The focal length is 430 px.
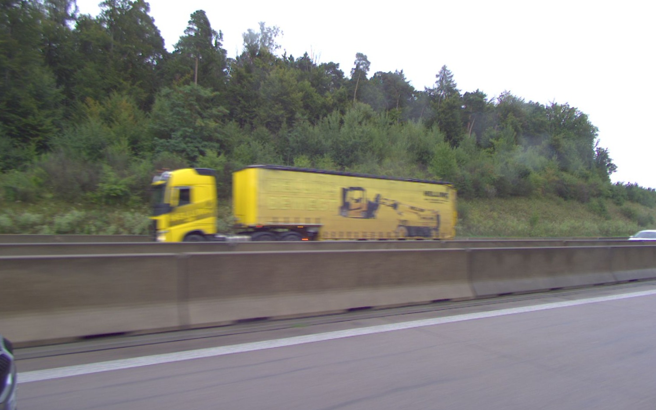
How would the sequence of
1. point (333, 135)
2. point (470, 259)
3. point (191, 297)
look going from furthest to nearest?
point (333, 135), point (470, 259), point (191, 297)

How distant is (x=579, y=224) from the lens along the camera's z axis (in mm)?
60191

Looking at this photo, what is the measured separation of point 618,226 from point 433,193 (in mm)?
57385

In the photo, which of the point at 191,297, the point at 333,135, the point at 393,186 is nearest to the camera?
the point at 191,297

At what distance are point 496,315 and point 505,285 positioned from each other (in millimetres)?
2703

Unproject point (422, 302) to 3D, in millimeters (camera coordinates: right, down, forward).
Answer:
(1795, 1774, 8260)

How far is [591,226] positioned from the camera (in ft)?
201

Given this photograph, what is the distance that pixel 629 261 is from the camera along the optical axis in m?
13.4

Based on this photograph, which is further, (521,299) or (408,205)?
(408,205)

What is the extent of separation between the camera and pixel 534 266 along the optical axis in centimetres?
1051

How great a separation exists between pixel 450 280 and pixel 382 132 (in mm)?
54202

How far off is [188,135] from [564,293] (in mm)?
39148

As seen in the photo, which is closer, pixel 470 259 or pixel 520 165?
pixel 470 259

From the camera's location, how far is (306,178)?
20.3 metres

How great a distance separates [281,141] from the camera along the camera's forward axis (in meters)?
59.5

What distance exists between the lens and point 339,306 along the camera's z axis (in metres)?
7.32

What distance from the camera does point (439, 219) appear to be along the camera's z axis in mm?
25476

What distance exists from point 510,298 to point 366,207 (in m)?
13.7

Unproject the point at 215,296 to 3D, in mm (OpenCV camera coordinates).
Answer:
(-1632, 1276, 6172)

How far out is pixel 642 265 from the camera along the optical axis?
44.6 ft

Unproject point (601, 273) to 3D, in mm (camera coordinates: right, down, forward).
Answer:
(7485, 1807, 12160)

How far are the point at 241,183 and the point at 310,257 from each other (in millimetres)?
12348

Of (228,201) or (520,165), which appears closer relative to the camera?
(228,201)
